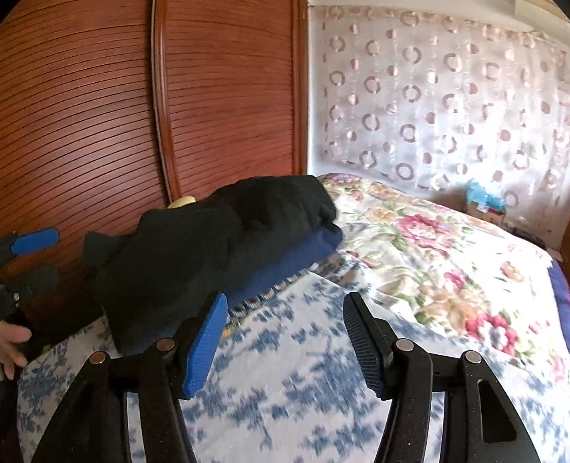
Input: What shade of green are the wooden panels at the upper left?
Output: They're reddish-brown, not green.
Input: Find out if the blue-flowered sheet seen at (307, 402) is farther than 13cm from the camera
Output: yep
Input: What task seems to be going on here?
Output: Handling or folding dark fabric on a bed
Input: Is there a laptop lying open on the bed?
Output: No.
